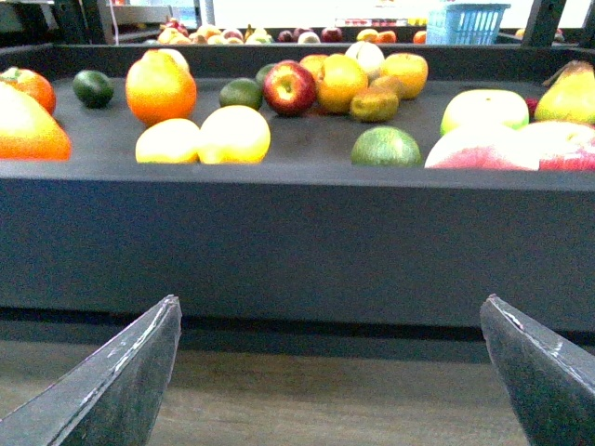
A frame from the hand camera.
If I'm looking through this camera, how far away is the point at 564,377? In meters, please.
The point at 564,377 has a depth from the camera of 0.072 meters.
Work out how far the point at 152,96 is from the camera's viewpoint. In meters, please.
Along the camera's viewing axis, the point at 152,96 is 0.494 meters out.
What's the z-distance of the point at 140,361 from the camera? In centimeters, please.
The distance from the camera to the point at 140,361 is 7.8 centimeters.
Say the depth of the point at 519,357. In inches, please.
Seen from the camera, the point at 519,357 lies at a depth of 3.3 inches.
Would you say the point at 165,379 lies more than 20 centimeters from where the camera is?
no
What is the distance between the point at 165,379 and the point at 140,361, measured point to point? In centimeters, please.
Measured point to point, the point at 165,379 and the point at 140,361 are 1.5 centimeters apart.
